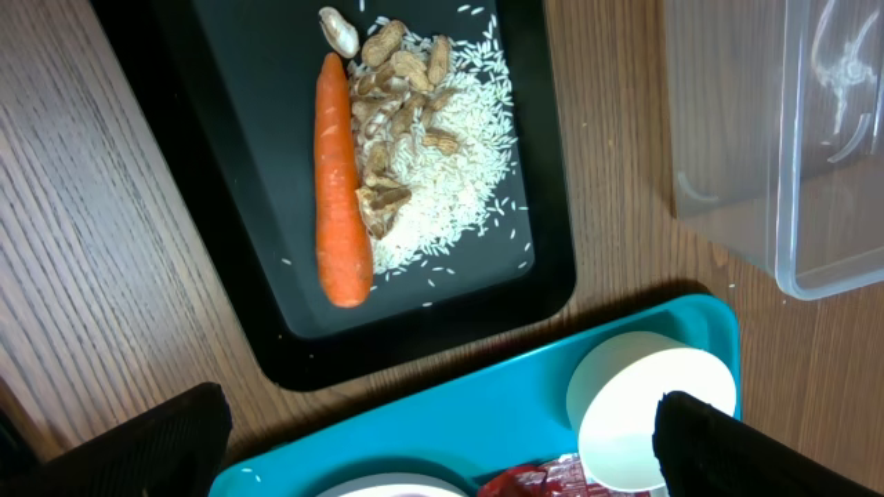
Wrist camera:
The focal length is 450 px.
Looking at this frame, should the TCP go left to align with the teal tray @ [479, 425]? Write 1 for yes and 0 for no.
0
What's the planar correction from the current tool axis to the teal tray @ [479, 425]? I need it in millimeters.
Aligning the claw with the teal tray @ [479, 425] in the end effector's frame takes 28 mm right and 198 mm down.
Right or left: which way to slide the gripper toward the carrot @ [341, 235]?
Pretty sure it's left.
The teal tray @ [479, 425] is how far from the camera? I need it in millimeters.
The camera is 341 mm from the teal tray @ [479, 425].
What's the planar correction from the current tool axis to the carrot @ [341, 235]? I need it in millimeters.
Aligning the claw with the carrot @ [341, 235] in gripper coordinates takes 54 mm left and 27 mm down.
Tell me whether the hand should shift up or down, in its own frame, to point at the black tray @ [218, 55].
For pointing at the black tray @ [218, 55], the required vertical shift in gripper coordinates is up.
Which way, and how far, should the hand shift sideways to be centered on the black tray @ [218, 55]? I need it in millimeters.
113 mm left, more or less.
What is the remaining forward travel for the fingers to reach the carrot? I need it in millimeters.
Around 149 mm forward.
